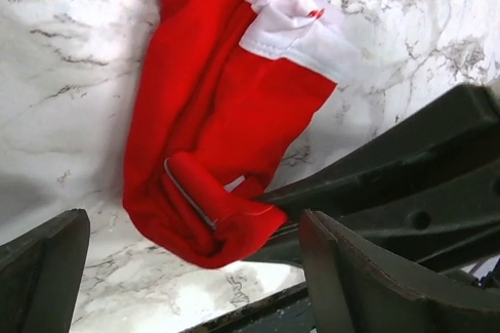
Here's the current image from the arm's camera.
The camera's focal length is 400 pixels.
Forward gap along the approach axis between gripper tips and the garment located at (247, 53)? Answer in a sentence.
It's 6.5 cm.
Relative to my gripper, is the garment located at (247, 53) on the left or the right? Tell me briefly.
Right, judging by the image.
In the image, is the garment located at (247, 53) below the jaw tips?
No.
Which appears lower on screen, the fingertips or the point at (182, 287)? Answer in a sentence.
The point at (182, 287) is lower in the picture.
